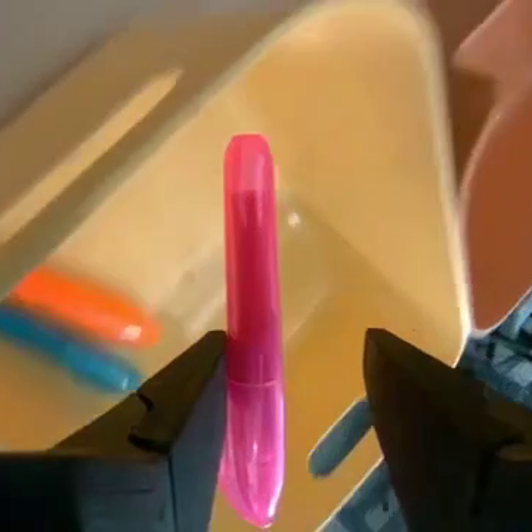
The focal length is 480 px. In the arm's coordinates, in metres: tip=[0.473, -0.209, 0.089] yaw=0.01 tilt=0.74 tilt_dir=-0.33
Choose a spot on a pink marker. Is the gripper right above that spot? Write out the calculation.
Pink marker: at (249, 325)
Where the gripper would land: (118, 212)
Error right in the image ≈ -0.012 m (measured in the arm's xy plane; from this camera angle, the point appears right of the landing spot)
Error up in the image ≈ 0.010 m (measured in the arm's xy plane; from this camera angle, the point appears below the landing spot)
Image right, in the arm's axes = (cos(yaw), sin(yaw)) = (cos(0.01), sin(0.01)) = (1.000, 0.010)
Image up, in the arm's axes = (-sin(yaw), cos(yaw)) = (-0.010, 1.000)
Move = error right * image right + error up * image up = -0.012 * (1.000, 0.010) + 0.010 * (-0.010, 1.000) = (-0.012, 0.010) m
Goal = tip + move = (0.473, -0.209) + (-0.012, 0.010) = (0.461, -0.199) m
Length of the move = sqrt((-0.012)^2 + 0.010^2) = 0.016 m
Lined up (within 0.02 m)? 0.016 < 0.02, so yes
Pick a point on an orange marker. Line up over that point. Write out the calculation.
Orange marker: at (77, 308)
Where the gripper would land: (118, 212)
Error right in the image ≈ -0.022 m
Error up in the image ≈ -0.028 m
Image right, in the arm's axes = (cos(yaw), sin(yaw)) = (cos(0.01), sin(0.01)) = (1.000, 0.010)
Image up, in the arm's axes = (-sin(yaw), cos(yaw)) = (-0.010, 1.000)
Move = error right * image right + error up * image up = -0.022 * (1.000, 0.010) + (-0.028) * (-0.010, 1.000) = (-0.022, -0.028) m
Goal = tip + move = (0.473, -0.209) + (-0.022, -0.028) = (0.451, -0.237) m
Length of the move = sqrt((-0.022)^2 + (-0.028)^2) = 0.036 m
Lined up already (within 0.02 m)? 0.036 >= 0.02, so no
